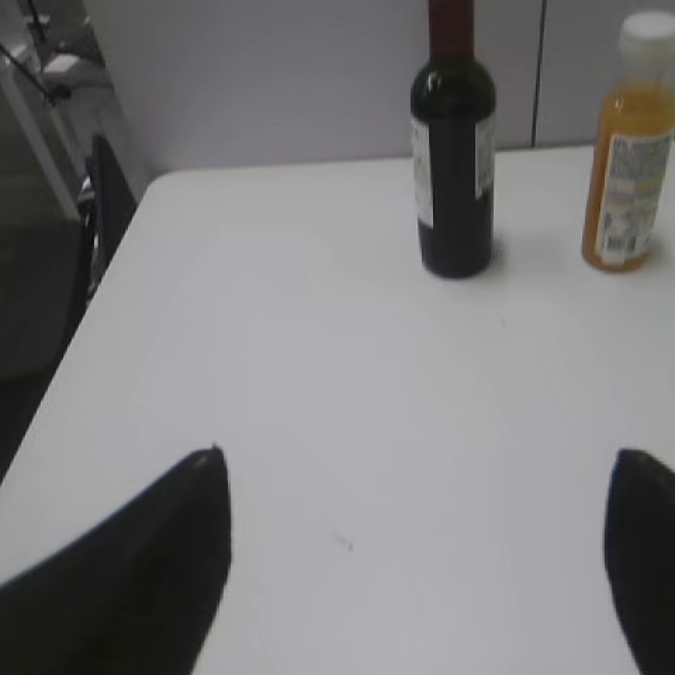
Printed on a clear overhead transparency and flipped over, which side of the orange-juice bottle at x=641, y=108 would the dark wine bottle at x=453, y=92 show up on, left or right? right
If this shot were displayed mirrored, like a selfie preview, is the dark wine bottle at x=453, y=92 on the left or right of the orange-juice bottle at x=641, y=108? right
